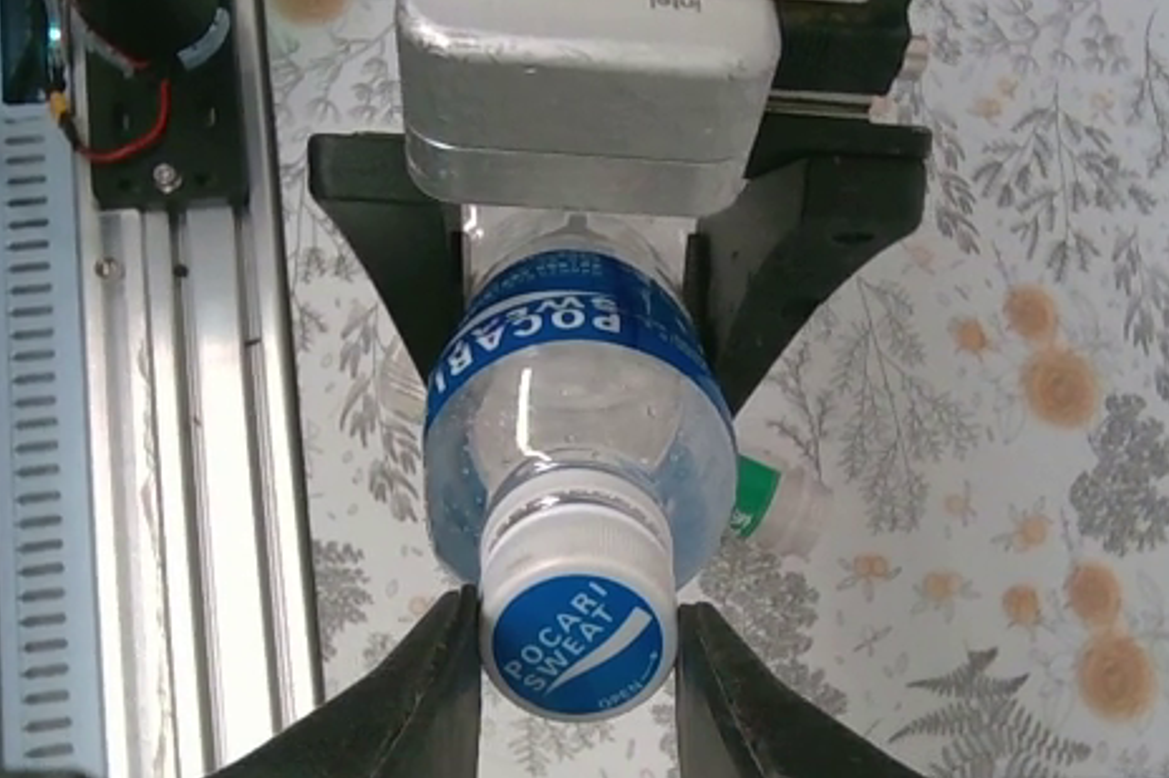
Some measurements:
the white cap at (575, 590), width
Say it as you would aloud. three centimetres
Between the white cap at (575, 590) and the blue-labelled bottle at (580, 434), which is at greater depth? the blue-labelled bottle
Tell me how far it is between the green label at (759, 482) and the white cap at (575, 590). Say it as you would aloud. thirty centimetres
